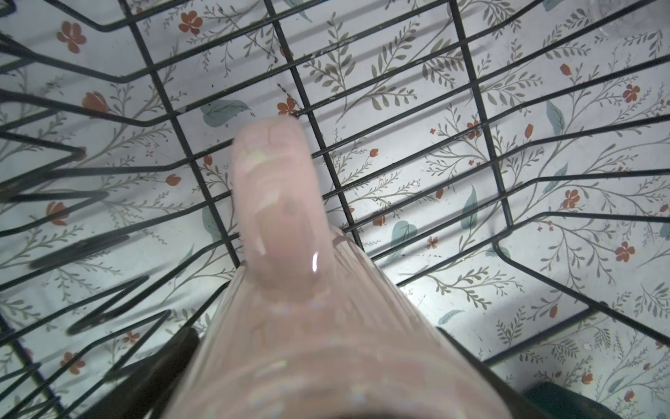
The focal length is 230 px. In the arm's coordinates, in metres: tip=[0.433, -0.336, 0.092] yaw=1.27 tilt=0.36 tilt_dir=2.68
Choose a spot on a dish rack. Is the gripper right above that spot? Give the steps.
Dish rack: pixel (119, 303)
Going straight down, the gripper lands at: (305, 263)
Error right in the image ≈ -0.136 m
Error up in the image ≈ -0.024 m
Image right, in the arm's axes = (cos(yaw), sin(yaw)) = (cos(1.27), sin(1.27)) = (0.296, 0.955)
Image up, in the arm's axes = (-sin(yaw), cos(yaw)) = (-0.955, 0.296)
Move = error right × image right + error up × image up = -0.136 × (0.296, 0.955) + (-0.024) × (-0.955, 0.296) = (-0.017, -0.137) m
Goal = tip + move = (0.433, -0.336) + (-0.017, -0.137) = (0.416, -0.473) m
Length of the move = √((-0.017)² + (-0.137)²) = 0.138 m
Lined up (within 0.02 m)? 0.138 ≥ 0.02, so no
